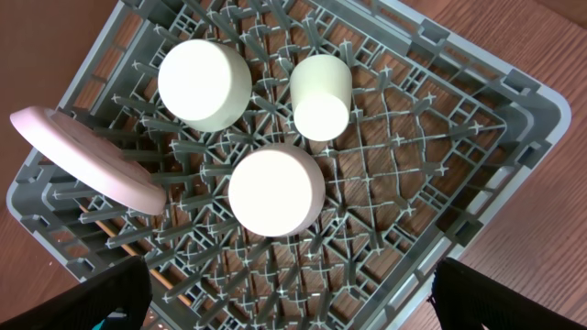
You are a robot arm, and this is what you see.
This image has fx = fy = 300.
**To put the pale pink plate near x=83, y=152 at the small white cup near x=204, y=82, which way in the frame must it move? Answer with up or down. Return JSON.**
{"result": "up"}

**The pale pink plate near x=83, y=152 stays where it is. Does the grey lattice plastic dish rack near x=370, y=262 need to be moved left or right to reach it? Return JSON.**
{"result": "left"}

**Which direction, right or left, would a robot push the pale pink plate near x=83, y=152 to get it to the small white cup? Return JSON.**
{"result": "right"}

**Assess: is the small white cup narrow enough for a finger spread of 17 centimeters? Return JSON.**
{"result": true}

**With respect to the picture, does the grey lattice plastic dish rack near x=370, y=262 head down or up to reach the small white cup? Return JSON.**
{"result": "up"}

